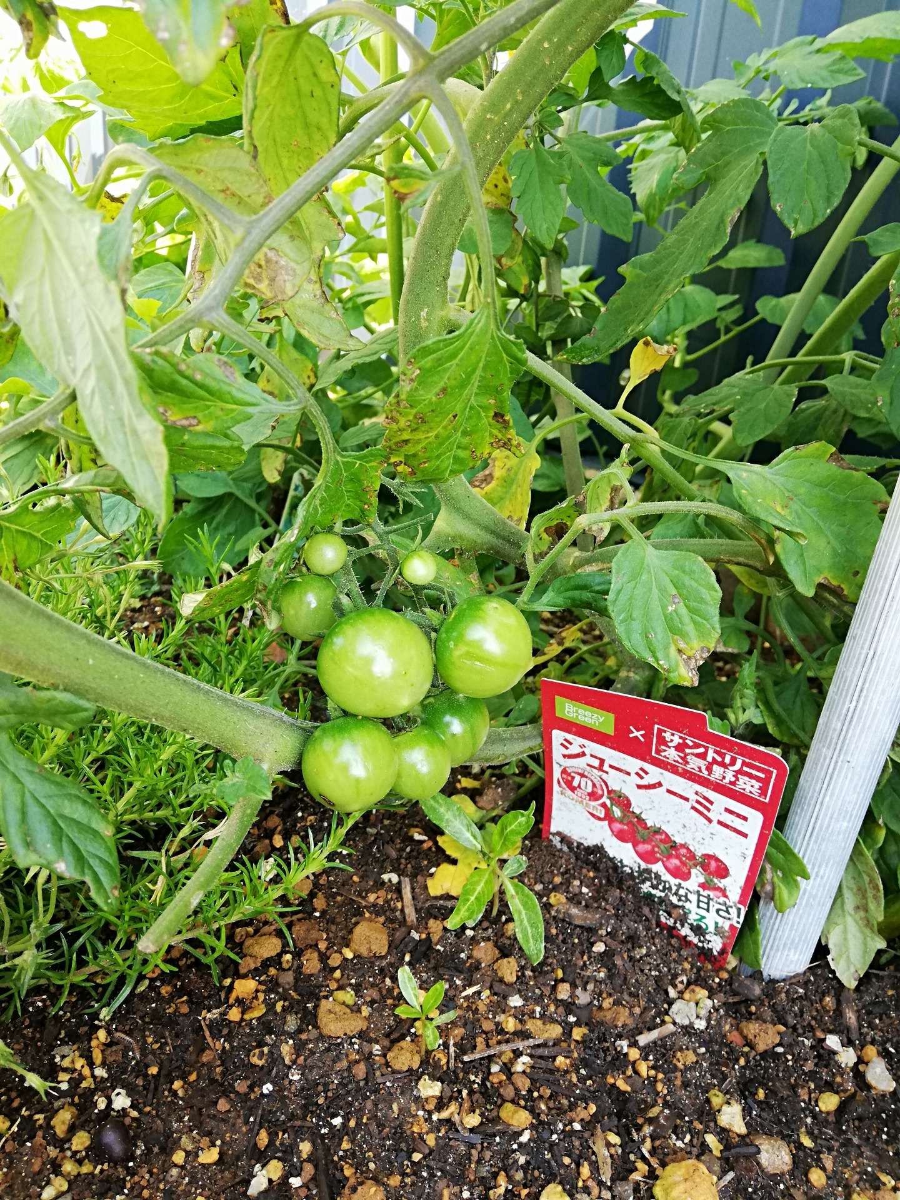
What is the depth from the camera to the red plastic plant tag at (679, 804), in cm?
31.0
